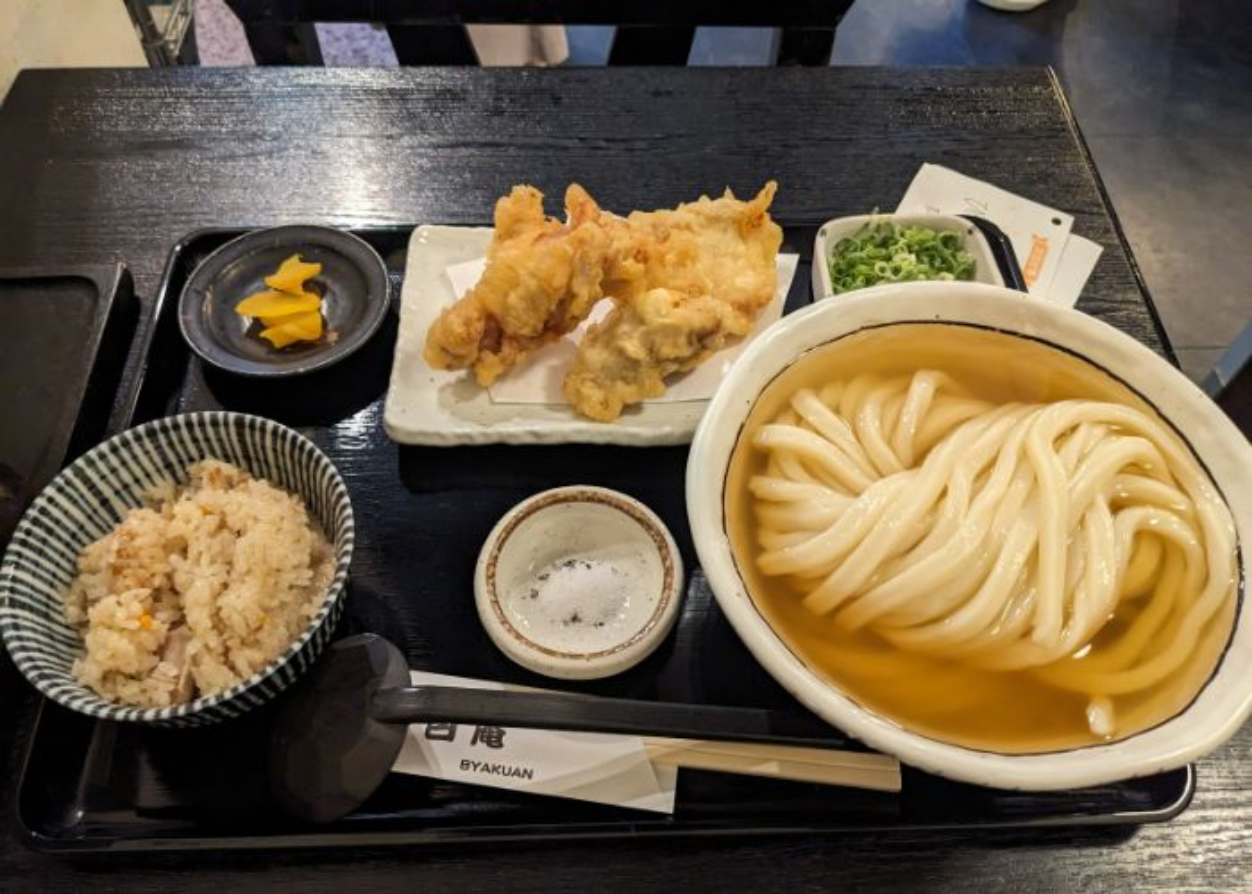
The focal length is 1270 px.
The object referred to as the black lacquer tray at (446, 632) is roughly 46.4 cm long.
Lengthwise, the black plastic spoon at (381, 708) comes in at around 22.2 cm.
Of the wooden chopstick at (780, 762) and the white ceramic dish at (473, 404), nearest the camera position is the wooden chopstick.
The black lacquer tray at (446, 632) and the white ceramic dish at (473, 404) are 12.0 cm apart.
Measured point to point, the black plastic spoon at (381, 708) and the wooden chopstick at (780, 762) are 15.1 cm apart.
